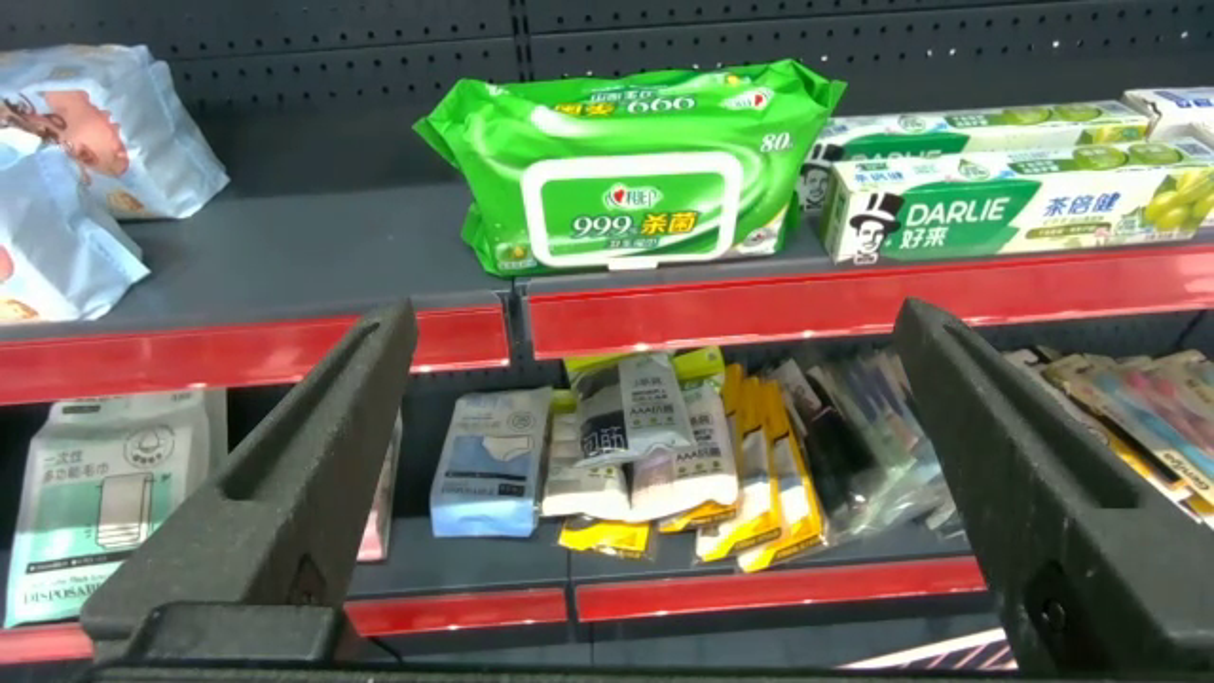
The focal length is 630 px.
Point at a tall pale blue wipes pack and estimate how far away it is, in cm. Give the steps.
Position in the image: (486, 477)
Endpoints: (481, 535), (497, 394)
Size in pixels = √((497 - 481)² + (535 - 394)²) = 142 px
True size ≈ 17.3 cm
Distance from the camera = focal length × true size / size in pixels = 630 × 17.3 / 142 = 76.8 cm
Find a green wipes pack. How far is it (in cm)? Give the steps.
Position in the image: (630, 171)
Endpoints: (628, 76), (640, 265)
Size in pixels = √((640 - 628)² + (265 - 76)²) = 189 px
True size ≈ 10.5 cm
Distance from the camera = focal length × true size / size in pixels = 630 × 10.5 / 189 = 35.0 cm
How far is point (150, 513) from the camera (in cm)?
70.2
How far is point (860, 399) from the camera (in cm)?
74.8
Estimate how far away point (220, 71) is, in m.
0.580
